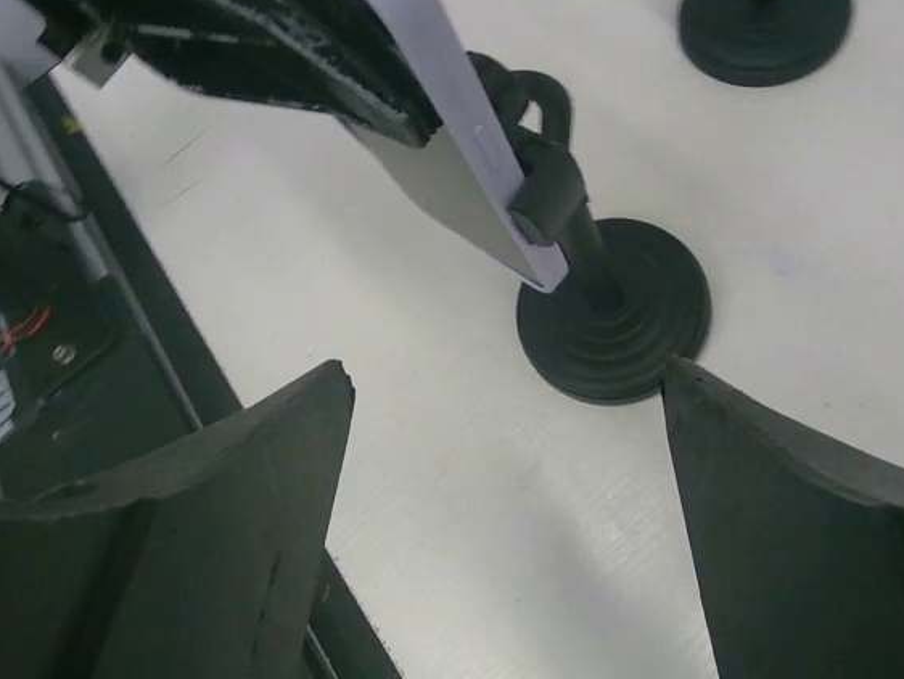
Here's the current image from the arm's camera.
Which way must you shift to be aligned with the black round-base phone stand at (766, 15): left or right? right
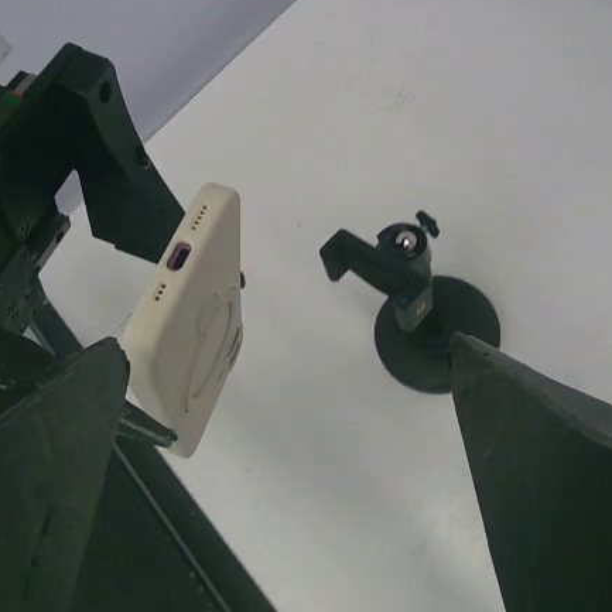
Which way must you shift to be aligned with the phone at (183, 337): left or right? left
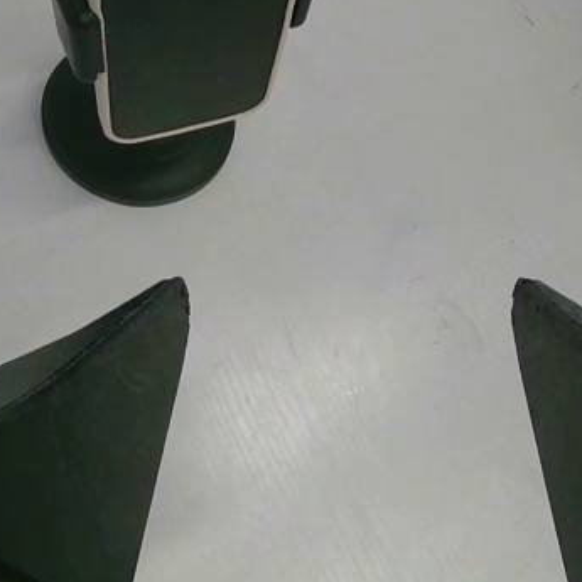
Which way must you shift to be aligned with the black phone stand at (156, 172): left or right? left
